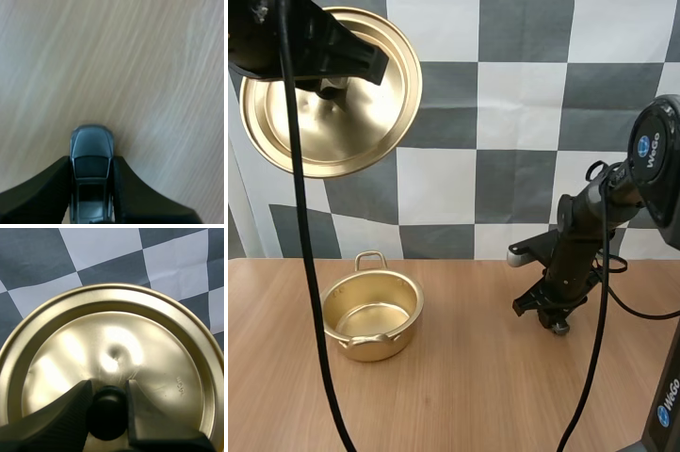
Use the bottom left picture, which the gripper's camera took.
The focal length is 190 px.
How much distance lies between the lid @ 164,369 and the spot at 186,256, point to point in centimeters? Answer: ~40.1 cm
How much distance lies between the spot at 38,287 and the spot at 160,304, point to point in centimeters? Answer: ~36.3 cm
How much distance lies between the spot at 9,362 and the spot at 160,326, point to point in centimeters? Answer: ~12.3 cm
